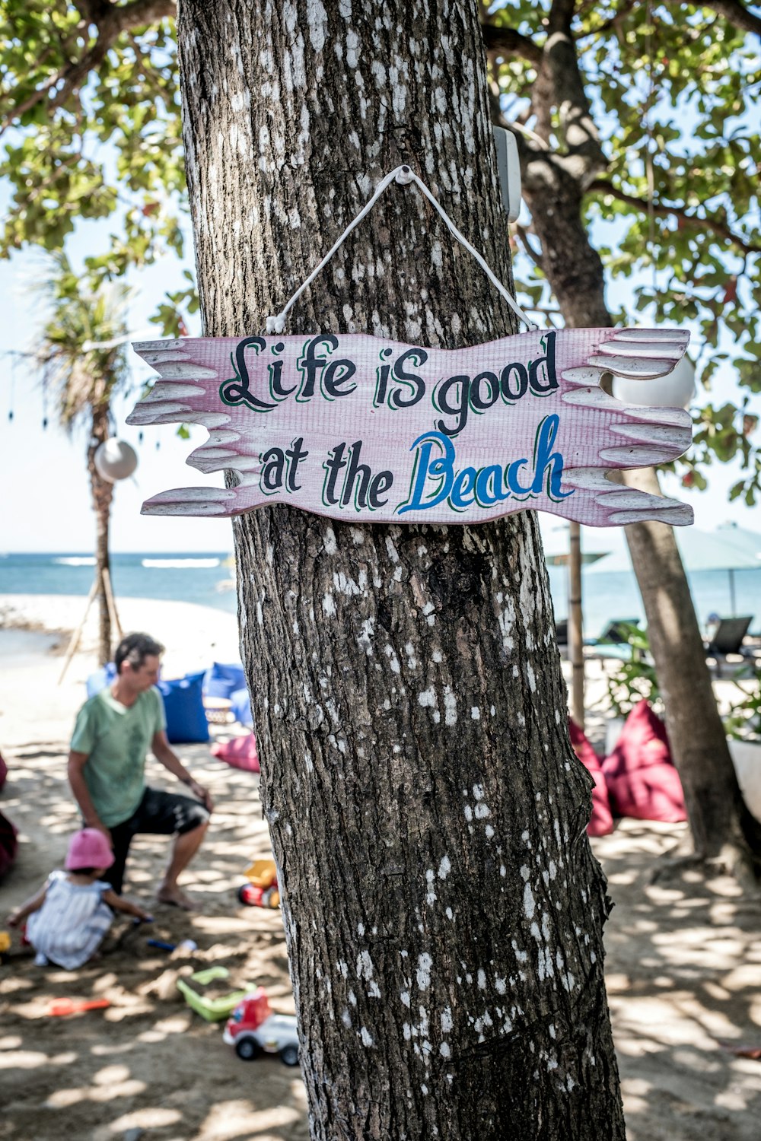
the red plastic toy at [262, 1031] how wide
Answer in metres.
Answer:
~0.18 m
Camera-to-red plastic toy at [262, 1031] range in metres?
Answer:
~4.28 m
